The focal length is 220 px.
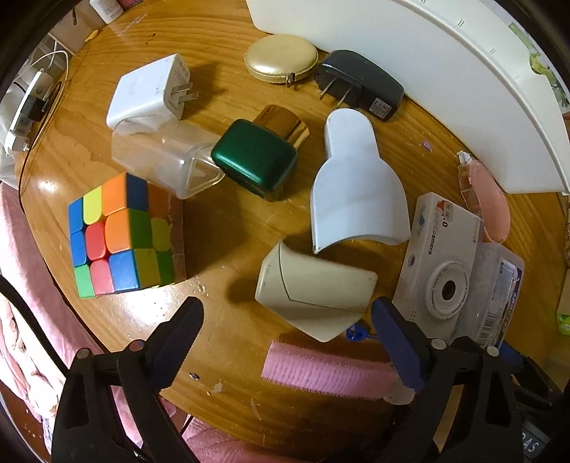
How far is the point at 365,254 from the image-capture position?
13.0 centimetres

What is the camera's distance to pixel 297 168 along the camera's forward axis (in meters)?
0.131

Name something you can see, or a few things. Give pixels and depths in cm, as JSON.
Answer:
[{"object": "dark green case", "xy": [255, 159], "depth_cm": 9.5}, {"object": "pink roller", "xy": [321, 370], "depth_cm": 10.9}, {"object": "gold compact", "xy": [281, 59], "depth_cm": 11.4}, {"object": "white charger", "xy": [146, 96], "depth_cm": 10.2}, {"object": "cube", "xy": [118, 235], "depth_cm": 7.8}, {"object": "black charger", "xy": [363, 84], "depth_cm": 10.6}]

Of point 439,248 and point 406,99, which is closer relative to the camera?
point 439,248

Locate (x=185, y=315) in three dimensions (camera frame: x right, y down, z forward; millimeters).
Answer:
(-46, 35, 88)

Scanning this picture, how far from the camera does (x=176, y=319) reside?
8.2 cm

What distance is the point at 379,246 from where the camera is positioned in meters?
0.130

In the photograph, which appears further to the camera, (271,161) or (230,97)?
(230,97)

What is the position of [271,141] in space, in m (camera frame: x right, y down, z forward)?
(-0.006, -0.045, 0.095)

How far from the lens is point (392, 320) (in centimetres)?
8.5

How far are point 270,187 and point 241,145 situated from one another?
0.025 m

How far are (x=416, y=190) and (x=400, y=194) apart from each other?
37mm

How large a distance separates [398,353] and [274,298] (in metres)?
0.065

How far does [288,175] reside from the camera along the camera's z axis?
10.4 cm

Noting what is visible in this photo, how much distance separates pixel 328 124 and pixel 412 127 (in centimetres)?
7.4

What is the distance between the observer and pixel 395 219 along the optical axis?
0.340 ft

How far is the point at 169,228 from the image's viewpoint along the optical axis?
0.113m
